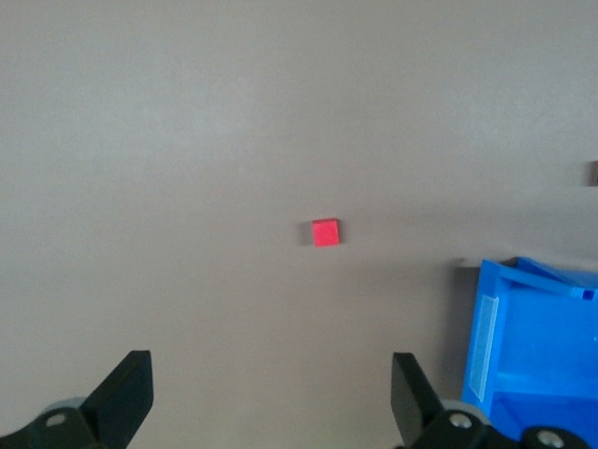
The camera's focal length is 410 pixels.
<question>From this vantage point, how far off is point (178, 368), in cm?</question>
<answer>66.2 cm</answer>
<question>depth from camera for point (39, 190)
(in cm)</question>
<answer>62.7 cm</answer>
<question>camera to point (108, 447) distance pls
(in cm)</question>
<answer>12.3 cm</answer>
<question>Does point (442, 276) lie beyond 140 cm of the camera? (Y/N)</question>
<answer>N</answer>
